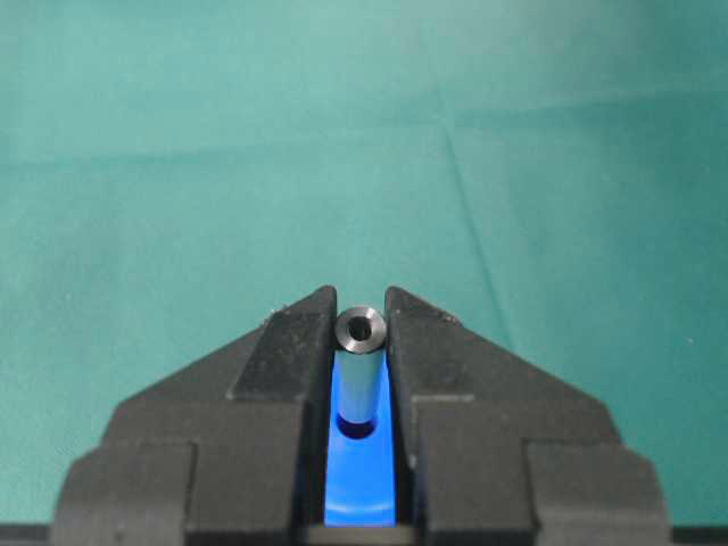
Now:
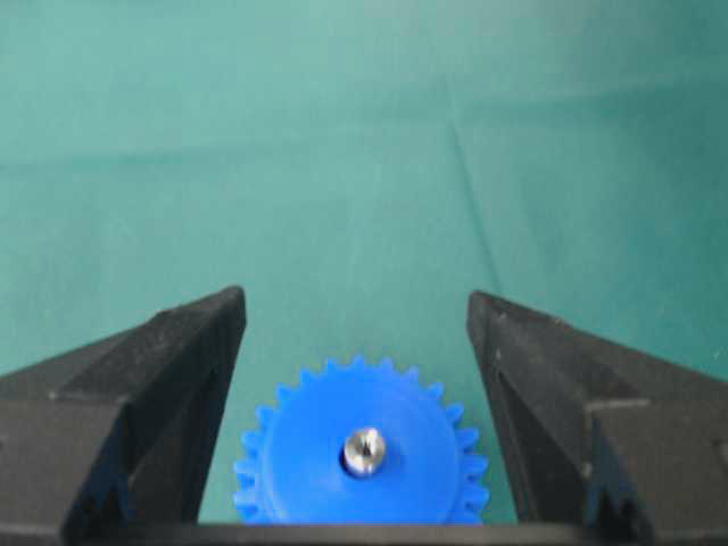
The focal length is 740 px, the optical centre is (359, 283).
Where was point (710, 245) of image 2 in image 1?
[686, 242]
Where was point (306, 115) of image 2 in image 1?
[307, 119]
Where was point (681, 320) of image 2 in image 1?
[658, 311]
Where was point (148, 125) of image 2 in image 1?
[158, 127]
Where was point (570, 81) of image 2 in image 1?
[556, 90]
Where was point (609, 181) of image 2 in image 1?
[592, 183]
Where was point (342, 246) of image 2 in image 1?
[341, 240]
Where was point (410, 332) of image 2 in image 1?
hidden
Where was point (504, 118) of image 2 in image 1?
[494, 124]
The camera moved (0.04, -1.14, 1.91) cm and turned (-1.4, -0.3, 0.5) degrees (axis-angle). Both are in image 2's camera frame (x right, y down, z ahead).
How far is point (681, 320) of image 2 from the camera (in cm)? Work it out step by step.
Match in image 1: (658, 311)
Lens distortion: small
With the camera's turn undone = (658, 311) rotated by (1.4, 0.3, -0.5) degrees = (662, 290)
Parallax in y = 290 - 320 = -30 px
Pixels from centre = 290 - 283 = 7 px
Depth = (focal length * move down - pixels from centre * move ahead) / parallax = (740 * (-1.14) - 7 * 1.91) / (-30) = (-843.6 - 13.37) / (-30) = -856.97 / (-30) = 28.6 cm
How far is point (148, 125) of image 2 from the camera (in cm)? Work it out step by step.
Match in image 1: (158, 127)
Lens distortion: small
With the camera's turn undone = (158, 127) rotated by (1.4, 0.3, -0.5) degrees = (160, 110)
Parallax in y = 110 - 125 = -15 px
Pixels from centre = 110 - 283 = -173 px
Depth = (focal length * move down - pixels from centre * move ahead) / parallax = (740 * (-1.14) - (-173) * 1.91) / (-15) = (-843.6 - (-330.43)) / (-15) = -513.17 / (-15) = 34.2 cm
